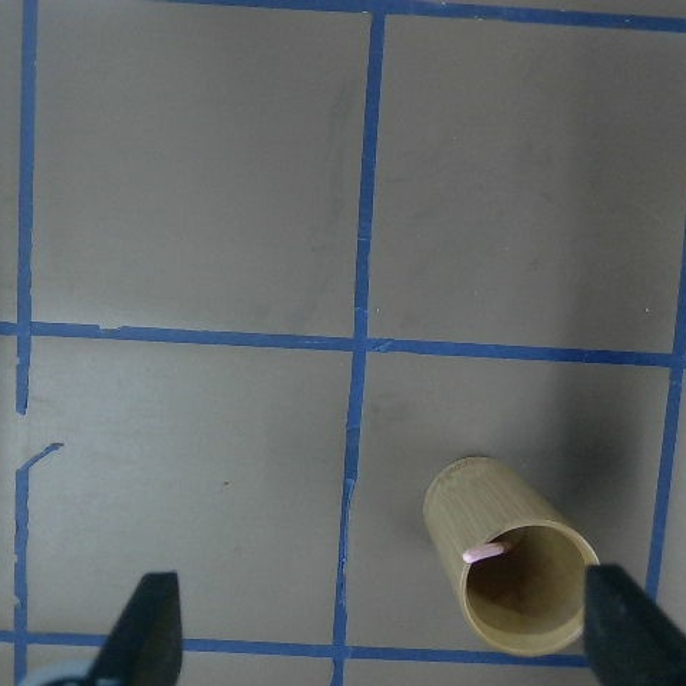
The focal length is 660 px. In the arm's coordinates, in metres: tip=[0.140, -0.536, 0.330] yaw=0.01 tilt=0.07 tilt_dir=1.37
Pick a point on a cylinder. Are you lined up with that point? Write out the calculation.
Cylinder: pixel (512, 573)
Where the gripper would land: (340, 403)
Gap right in the image: about 0.118 m
Gap up in the image: about -0.119 m
Image right, in the arm's axes = (cos(yaw), sin(yaw)) = (cos(0.01), sin(0.01)) = (1.000, 0.010)
Image up, in the arm's axes = (-sin(yaw), cos(yaw)) = (-0.010, 1.000)
Move = gap right * image right + gap up * image up = 0.118 * (1.000, 0.010) + (-0.119) * (-0.010, 1.000) = (0.119, -0.118) m
Goal = tip + move = (0.140, -0.536) + (0.119, -0.118) = (0.259, -0.654) m
Length of the move = sqrt(0.119^2 + (-0.118)^2) = 0.168 m
Lined up (within 0.02 m)? 0.168 >= 0.02, so no
